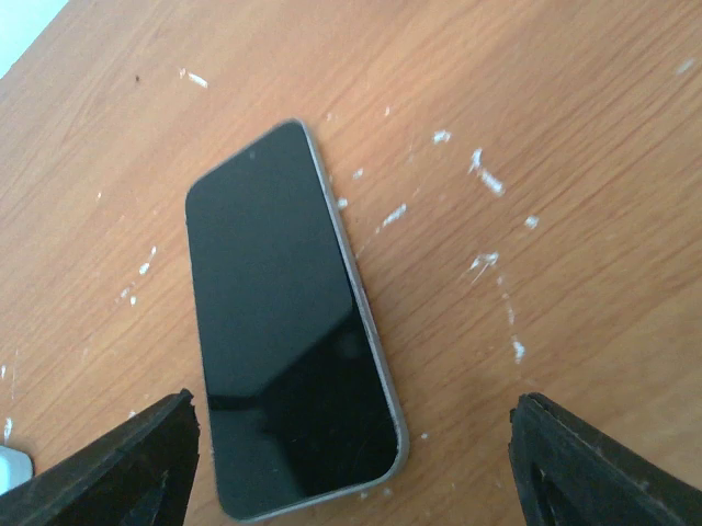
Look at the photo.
How far off is point (400, 468) from the dark phone located at (285, 318)?
=> 6.3 centimetres
Checking: how far is the dark phone located at (285, 318) from my camera right now?
=> 15.6 centimetres
Can you see whether point (98, 338) or point (342, 462) is farther from the camera?
=> point (98, 338)
depth of point (646, 423)
=> 10.4 centimetres
When you look at this photo, can you tell me which of the two, point (615, 219) or point (241, 334), is positioned farther away from the camera that took it?
=> point (241, 334)
